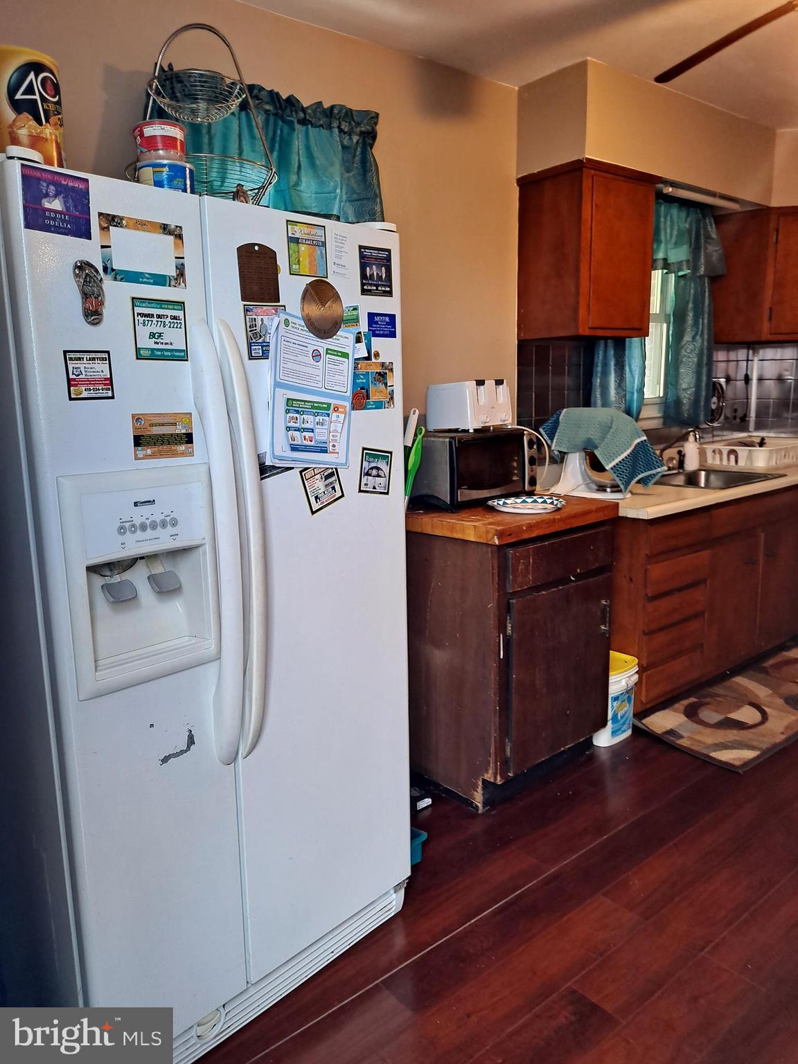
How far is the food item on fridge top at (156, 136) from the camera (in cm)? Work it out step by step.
Opposite edges: (133, 135), (185, 136)
Physical span ~ 9.4 cm
Apparent span = sqrt((185 - 133)**2 + (136 - 135)**2) = 52 px
Focal length ~ 770 px
Depth = focal length * physical span / apparent span = 770 * 9.4 / 52 = 139.2 cm
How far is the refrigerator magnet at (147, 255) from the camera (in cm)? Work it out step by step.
Opposite edges: (100, 251), (184, 251)
Physical span ~ 13.7 cm
Apparent span = 184 - 100 = 84 px
Depth = focal length * physical span / apparent span = 770 * 13.7 / 84 = 125.6 cm
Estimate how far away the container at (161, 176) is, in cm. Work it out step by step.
Opposite edges: (136, 172), (194, 178)
Physical span ~ 10.4 cm
Apparent span = sqrt((194 - 136)**2 + (178 - 172)**2) = 58 px
Depth = focal length * physical span / apparent span = 770 * 10.4 / 58 = 138.1 cm
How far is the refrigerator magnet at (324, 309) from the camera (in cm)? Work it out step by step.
Opposite edges: (321, 278), (321, 339)
Physical span ~ 12.3 cm
Apparent span = 339 - 278 = 61 px
Depth = focal length * physical span / apparent span = 770 * 12.3 / 61 = 155.3 cm
